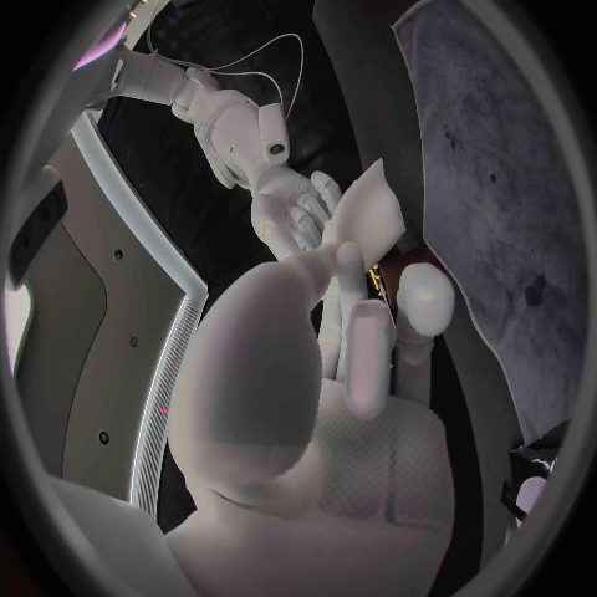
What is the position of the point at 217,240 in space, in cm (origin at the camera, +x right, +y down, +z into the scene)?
(-71.9, -39.5, 131.2)

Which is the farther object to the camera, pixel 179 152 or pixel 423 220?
pixel 179 152

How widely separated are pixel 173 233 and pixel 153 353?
88.7 cm

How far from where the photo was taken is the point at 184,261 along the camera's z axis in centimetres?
140.5

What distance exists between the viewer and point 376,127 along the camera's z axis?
29.8cm

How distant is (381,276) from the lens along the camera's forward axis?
0.959 ft

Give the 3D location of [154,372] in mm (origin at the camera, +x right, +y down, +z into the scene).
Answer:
(-1201, 494, 1021)

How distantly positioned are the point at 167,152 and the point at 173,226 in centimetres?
55.1

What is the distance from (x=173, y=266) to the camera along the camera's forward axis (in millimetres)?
1299

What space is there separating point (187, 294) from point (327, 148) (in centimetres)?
154.8

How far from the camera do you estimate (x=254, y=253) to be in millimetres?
1371

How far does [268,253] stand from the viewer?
50.62 inches

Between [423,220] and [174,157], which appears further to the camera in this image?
[174,157]

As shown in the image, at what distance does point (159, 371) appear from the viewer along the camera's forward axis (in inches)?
41.59

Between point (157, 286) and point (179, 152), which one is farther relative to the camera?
point (157, 286)

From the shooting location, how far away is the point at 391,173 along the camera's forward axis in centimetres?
33.3

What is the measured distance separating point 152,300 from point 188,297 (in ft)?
1.165

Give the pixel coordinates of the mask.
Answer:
(368,218)
